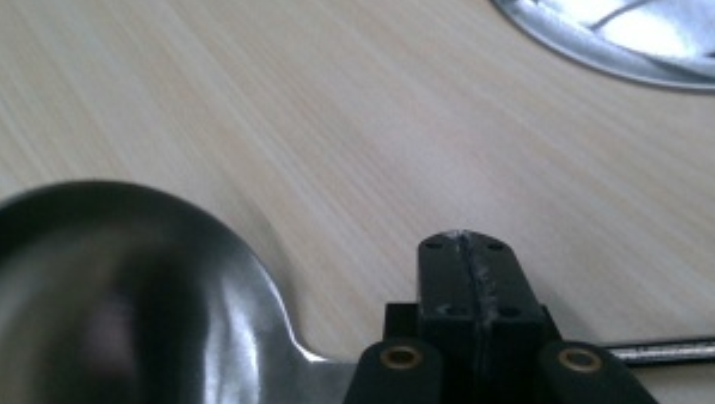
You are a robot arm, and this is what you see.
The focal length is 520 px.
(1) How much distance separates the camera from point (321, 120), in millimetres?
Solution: About 157 millimetres.
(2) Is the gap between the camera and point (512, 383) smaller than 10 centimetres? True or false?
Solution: True.
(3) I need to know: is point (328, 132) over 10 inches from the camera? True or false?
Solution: False.
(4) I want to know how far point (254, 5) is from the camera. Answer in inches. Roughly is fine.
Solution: About 7 inches.
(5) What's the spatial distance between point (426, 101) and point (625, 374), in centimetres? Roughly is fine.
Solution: About 11 centimetres.
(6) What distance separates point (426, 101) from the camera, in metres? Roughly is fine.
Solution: About 0.15 metres.
